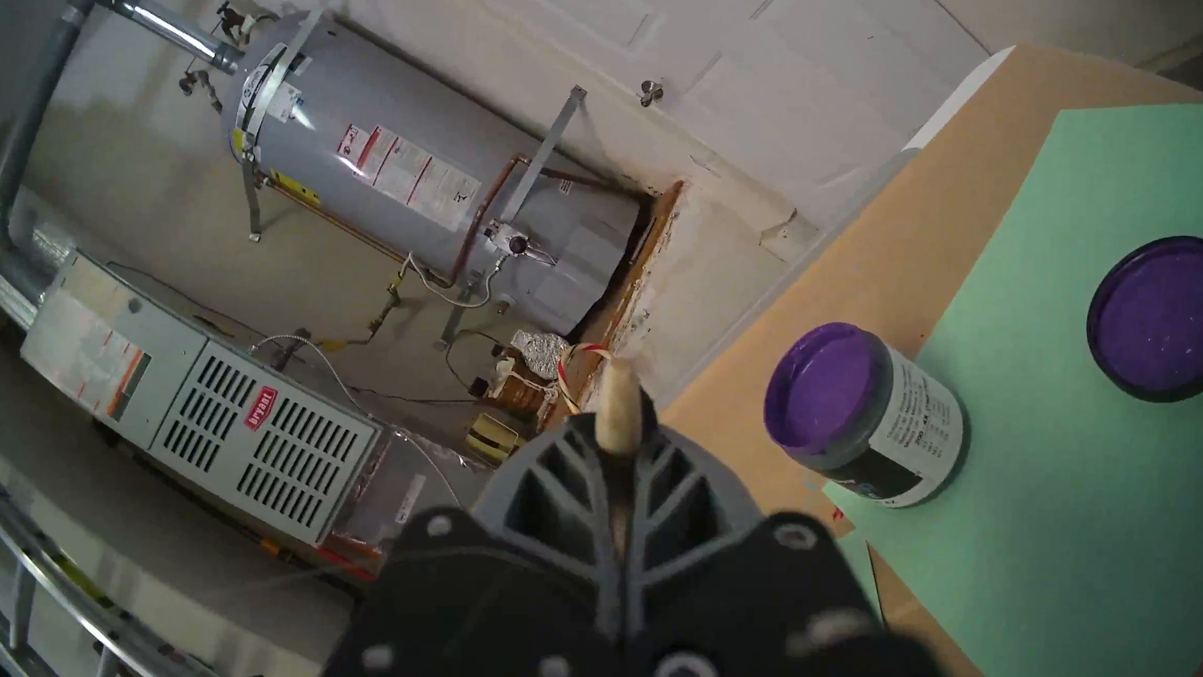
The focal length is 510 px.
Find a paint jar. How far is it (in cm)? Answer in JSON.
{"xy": [853, 410], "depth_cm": 21.1}
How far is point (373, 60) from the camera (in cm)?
166.6
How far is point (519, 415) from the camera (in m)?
1.78
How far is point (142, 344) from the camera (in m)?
1.13
